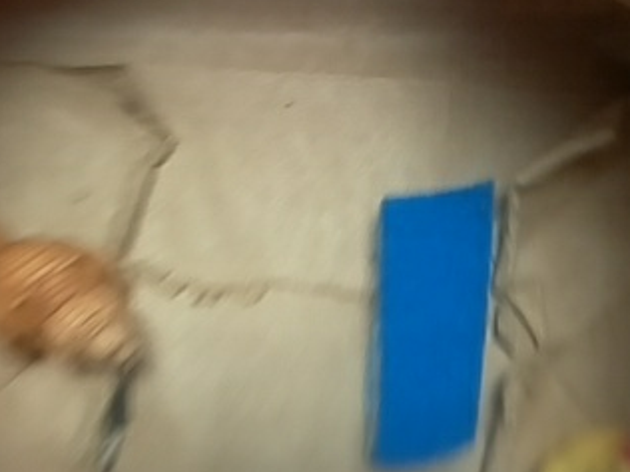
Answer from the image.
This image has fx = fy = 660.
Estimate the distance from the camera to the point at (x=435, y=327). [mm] 172
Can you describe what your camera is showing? A blurry view shows a flat blue rectangular piece and a ribbed orange-brown rounded object on a creased beige surface, with a bit of something yellow at the bottom right corner.
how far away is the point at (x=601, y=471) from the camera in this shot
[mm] 164
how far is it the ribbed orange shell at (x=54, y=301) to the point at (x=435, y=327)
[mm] 96
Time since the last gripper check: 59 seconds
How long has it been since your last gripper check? It has been 59 seconds since the last gripper check.
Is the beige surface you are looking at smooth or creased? The beige surface is creased.
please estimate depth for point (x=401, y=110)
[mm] 193
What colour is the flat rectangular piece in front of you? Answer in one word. Blue
